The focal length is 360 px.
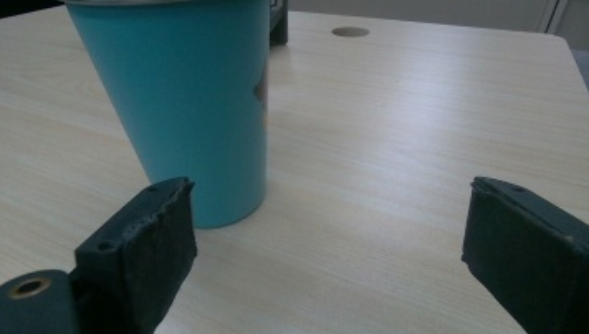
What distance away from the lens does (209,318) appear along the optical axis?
0.15m

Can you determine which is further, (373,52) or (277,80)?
(373,52)

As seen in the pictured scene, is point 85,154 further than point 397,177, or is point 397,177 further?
point 85,154

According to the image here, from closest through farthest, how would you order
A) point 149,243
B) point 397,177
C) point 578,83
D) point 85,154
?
point 149,243
point 397,177
point 85,154
point 578,83

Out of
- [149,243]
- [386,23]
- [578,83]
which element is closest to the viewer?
[149,243]

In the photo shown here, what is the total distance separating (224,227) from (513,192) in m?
0.14

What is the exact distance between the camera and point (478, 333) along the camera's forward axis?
0.14 m

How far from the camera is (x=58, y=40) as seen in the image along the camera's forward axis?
0.47 m

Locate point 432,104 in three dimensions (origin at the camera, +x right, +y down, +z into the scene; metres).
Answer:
(0.113, -0.051, 0.294)

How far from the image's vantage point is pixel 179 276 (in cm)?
8.7

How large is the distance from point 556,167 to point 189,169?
0.713 ft

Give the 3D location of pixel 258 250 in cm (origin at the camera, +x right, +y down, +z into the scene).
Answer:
(-1.7, 4.1, 17.6)

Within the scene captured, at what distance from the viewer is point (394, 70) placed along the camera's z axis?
1.168 feet

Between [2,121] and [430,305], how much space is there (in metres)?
0.34

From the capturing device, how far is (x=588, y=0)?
1366mm

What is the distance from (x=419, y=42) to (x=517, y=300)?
0.41 m

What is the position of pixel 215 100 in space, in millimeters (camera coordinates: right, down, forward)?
(-31, -27, 144)

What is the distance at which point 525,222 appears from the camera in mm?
74

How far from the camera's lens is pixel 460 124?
266 millimetres

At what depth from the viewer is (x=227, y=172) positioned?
16.9 cm

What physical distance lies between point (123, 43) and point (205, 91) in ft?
0.11

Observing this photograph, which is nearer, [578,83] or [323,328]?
[323,328]

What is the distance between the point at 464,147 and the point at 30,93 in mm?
379
